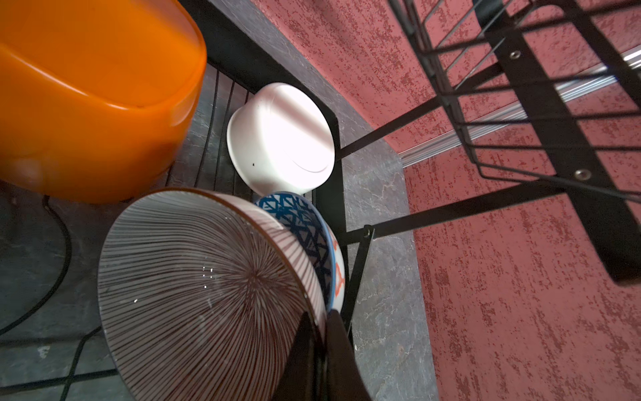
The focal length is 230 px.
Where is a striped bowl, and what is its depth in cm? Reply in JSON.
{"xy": [208, 281], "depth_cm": 13.6}
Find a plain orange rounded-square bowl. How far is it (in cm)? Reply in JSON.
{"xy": [103, 64], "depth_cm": 8.9}
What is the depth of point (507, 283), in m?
0.472
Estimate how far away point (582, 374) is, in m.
0.374
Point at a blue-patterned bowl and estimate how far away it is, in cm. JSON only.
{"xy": [288, 206], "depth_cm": 18.0}
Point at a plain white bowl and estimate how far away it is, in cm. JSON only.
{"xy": [279, 134], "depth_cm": 19.2}
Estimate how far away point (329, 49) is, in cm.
43.6
